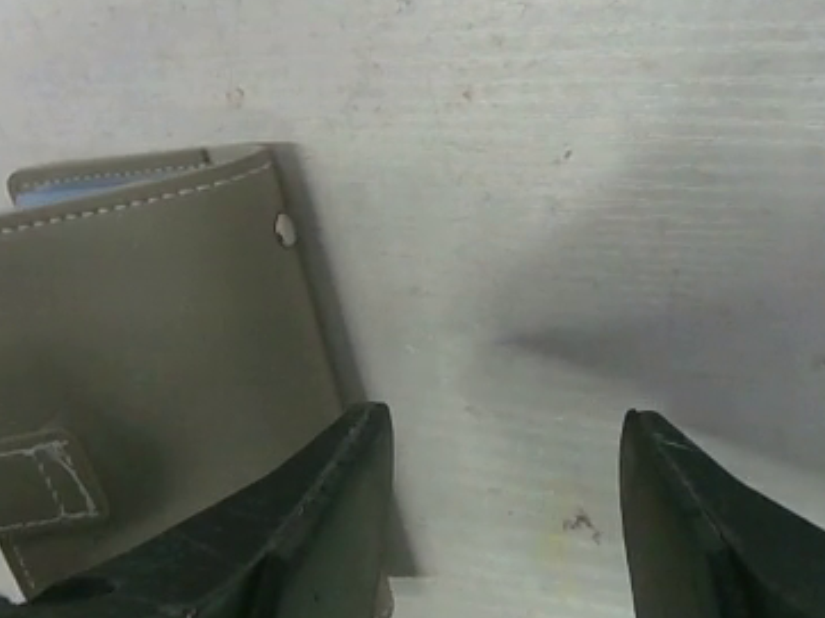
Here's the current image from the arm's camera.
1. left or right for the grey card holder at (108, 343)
left
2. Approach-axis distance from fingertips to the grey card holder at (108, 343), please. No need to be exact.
2 cm
